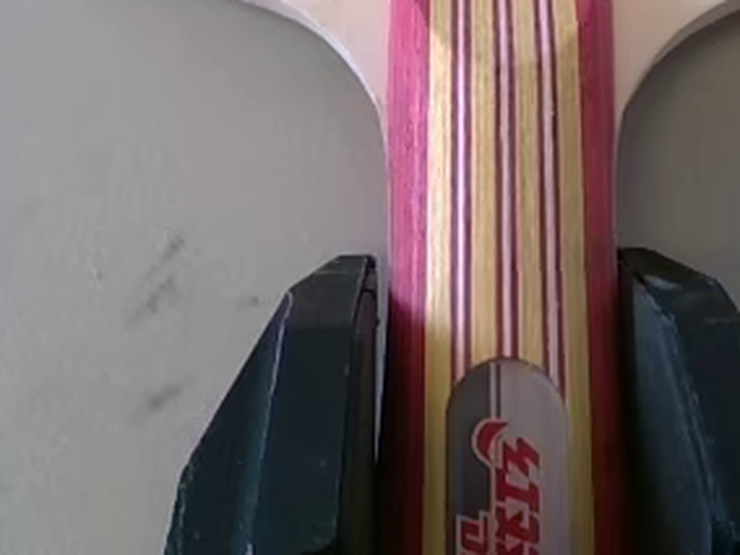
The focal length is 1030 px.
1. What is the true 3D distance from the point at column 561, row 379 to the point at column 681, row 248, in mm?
Around 34 mm, point to point.
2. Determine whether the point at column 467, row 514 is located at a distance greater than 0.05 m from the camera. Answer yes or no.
Yes
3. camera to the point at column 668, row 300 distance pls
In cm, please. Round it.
Approximately 10 cm.
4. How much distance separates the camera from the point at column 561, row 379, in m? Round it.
Roughly 0.10 m from the viewpoint.
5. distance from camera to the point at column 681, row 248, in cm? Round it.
Around 12 cm.
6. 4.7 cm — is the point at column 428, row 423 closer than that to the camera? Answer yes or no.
No
